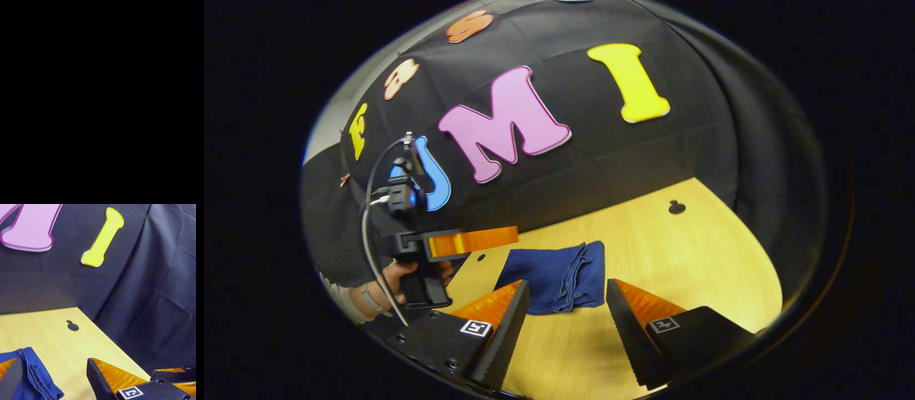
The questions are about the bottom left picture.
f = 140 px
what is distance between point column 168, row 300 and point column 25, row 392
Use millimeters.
Around 836 mm.
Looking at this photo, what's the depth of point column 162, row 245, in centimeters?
Estimated at 68.3 cm.
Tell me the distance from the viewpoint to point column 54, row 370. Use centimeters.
It's roughly 35.8 cm from the lens.
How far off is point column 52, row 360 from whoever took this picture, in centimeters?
Roughly 39.3 cm from the viewpoint.
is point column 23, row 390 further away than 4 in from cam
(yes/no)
yes
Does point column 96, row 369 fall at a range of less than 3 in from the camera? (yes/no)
no
